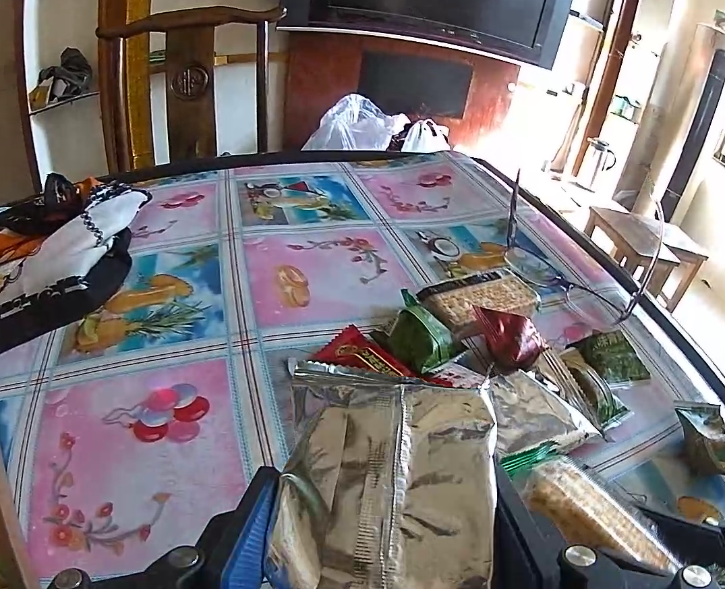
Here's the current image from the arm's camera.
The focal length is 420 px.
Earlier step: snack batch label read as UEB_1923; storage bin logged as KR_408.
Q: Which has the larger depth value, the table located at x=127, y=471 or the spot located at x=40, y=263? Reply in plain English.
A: Probably the spot located at x=40, y=263.
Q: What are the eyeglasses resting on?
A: The patterned tablecloth
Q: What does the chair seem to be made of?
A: Wood
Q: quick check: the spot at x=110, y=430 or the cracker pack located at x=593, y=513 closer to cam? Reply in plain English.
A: The cracker pack located at x=593, y=513 is the nearer one.
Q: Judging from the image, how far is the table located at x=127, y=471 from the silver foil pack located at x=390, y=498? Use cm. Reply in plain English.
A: Somewhere around 15.9 centimetres.
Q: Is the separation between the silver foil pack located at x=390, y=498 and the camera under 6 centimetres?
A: No.
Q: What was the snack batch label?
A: The snack batch label was UEB_1923.
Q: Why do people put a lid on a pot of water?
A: To make it boil faster
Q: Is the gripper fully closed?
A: No, its jaws are apart around a packet
